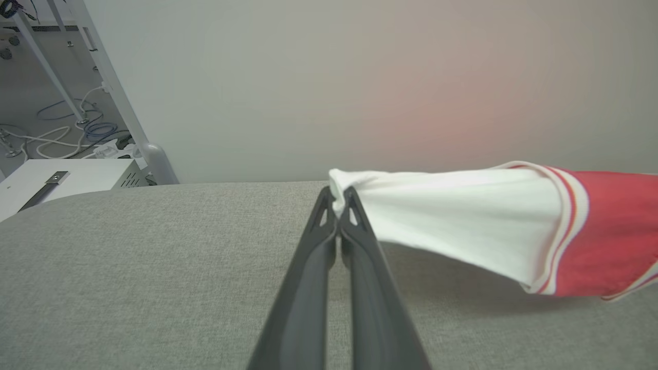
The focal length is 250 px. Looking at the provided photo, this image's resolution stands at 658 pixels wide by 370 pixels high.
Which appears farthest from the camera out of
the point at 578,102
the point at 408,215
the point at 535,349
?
the point at 578,102

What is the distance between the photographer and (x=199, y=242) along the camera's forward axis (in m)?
0.20

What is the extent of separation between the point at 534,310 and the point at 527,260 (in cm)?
8.2

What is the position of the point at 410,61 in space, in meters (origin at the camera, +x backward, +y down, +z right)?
(-0.381, -0.176, 0.127)

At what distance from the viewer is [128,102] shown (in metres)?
0.43

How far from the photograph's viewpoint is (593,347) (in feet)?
0.49

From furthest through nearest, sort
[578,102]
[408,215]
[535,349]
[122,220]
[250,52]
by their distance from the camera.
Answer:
1. [578,102]
2. [250,52]
3. [122,220]
4. [535,349]
5. [408,215]

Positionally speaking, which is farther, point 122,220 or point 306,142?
point 306,142

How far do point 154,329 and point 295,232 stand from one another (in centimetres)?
11.3

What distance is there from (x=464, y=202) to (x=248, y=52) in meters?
0.38

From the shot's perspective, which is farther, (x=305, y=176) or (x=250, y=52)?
(x=305, y=176)

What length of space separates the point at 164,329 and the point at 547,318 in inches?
10.04

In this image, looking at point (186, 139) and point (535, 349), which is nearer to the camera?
point (535, 349)

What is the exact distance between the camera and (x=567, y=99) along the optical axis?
0.42 m

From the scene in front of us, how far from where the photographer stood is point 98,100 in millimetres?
1123

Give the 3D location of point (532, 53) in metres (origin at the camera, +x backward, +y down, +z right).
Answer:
(-0.369, -0.188, 0.313)

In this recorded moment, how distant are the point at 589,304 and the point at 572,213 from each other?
125 millimetres

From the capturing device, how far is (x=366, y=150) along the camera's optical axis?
0.49m

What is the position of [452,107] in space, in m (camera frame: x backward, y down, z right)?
(-0.432, -0.121, 0.217)

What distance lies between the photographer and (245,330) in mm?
153

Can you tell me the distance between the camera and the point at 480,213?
114 millimetres

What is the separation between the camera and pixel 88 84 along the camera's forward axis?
1238 mm

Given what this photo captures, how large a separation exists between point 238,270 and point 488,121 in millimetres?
477
